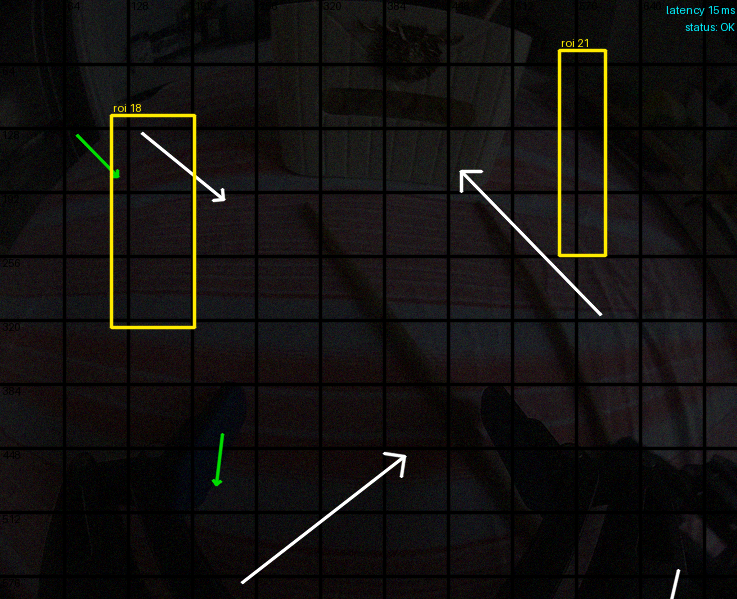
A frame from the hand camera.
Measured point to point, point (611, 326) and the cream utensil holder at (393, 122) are 19 cm apart.
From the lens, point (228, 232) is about 16 cm away.
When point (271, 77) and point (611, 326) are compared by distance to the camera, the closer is point (611, 326).
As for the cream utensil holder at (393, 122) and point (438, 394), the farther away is the cream utensil holder at (393, 122).
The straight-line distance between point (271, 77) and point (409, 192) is 39 cm.
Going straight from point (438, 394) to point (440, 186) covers 15 cm.
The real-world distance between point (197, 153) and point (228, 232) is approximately 13 cm.
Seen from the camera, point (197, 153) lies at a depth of 22 cm.
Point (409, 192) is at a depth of 19 cm.
